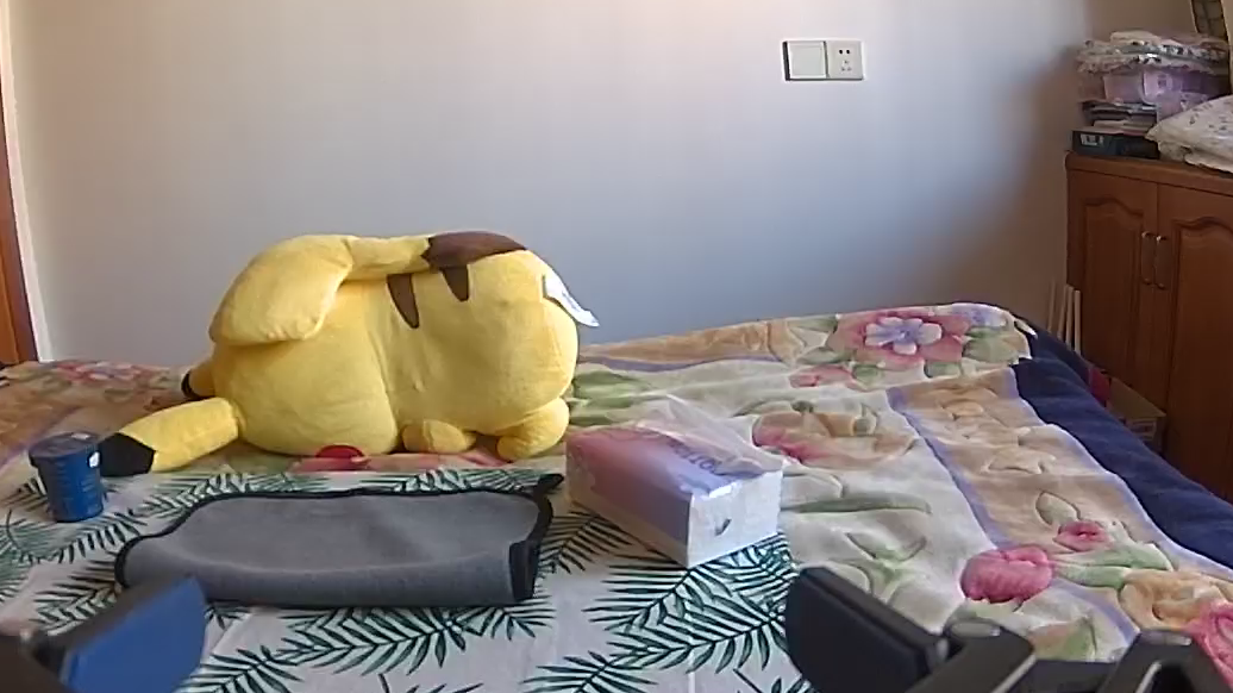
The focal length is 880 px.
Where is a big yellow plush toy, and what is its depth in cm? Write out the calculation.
Pixel: (438, 343)
Edges: (340, 236), (349, 446)
Size in pixels = √((349 - 340)² + (446 - 236)²) = 210 px
Real size ≈ 21.8 cm
Depth = focal length · real size / size in pixels = 880 · 21.8 / 210 = 91.4 cm
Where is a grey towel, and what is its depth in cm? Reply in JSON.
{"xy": [360, 547], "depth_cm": 62.2}
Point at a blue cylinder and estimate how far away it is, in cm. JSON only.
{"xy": [68, 461], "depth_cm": 69.0}
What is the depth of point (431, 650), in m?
0.501
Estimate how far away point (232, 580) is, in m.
0.562
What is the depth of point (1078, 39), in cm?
156.5
